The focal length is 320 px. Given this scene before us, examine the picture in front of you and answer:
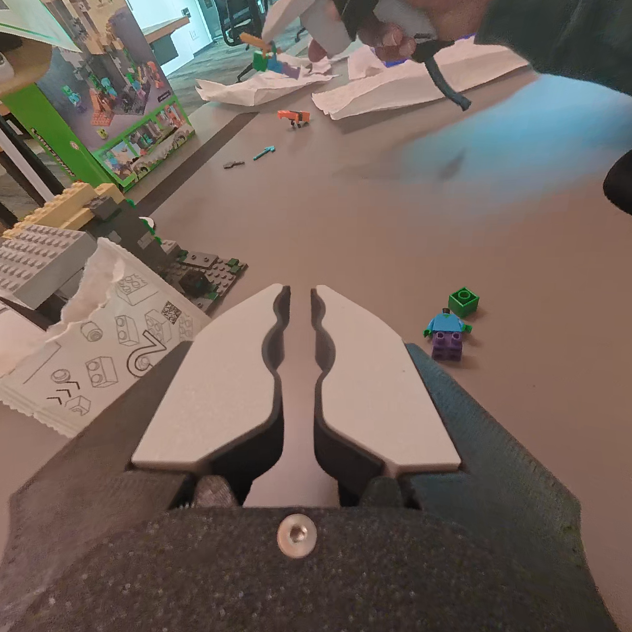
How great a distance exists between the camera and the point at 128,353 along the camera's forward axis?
6.40 inches

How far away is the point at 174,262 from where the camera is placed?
30.8 cm

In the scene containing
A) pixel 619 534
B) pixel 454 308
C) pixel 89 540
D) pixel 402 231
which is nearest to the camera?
pixel 89 540

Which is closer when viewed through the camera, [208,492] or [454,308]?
[208,492]

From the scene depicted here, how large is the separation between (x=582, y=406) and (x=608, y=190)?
0.571 ft

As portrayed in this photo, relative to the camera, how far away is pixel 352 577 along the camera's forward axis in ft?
0.150

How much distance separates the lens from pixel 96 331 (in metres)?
0.151

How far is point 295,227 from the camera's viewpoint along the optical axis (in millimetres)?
306

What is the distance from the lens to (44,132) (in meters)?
0.407

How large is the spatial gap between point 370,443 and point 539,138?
1.187 ft

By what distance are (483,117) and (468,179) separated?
0.120 m

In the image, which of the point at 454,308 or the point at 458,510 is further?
the point at 454,308

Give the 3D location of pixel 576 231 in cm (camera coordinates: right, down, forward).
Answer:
(17.7, -5.8, 22.8)

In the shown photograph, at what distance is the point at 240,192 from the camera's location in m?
0.375

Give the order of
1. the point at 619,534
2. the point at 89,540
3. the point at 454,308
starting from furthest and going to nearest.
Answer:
1. the point at 454,308
2. the point at 619,534
3. the point at 89,540

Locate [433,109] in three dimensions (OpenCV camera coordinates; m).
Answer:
(0.143, -0.253, 0.397)

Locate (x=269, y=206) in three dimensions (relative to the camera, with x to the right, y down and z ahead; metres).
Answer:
(-0.050, -0.117, 0.340)

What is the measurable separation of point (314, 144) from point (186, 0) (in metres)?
6.649

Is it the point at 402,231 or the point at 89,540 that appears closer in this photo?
the point at 89,540

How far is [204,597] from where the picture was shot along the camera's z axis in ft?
0.140

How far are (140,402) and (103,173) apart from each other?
1.600 feet

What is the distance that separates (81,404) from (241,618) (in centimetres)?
15.4

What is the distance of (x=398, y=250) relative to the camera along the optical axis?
0.255 metres
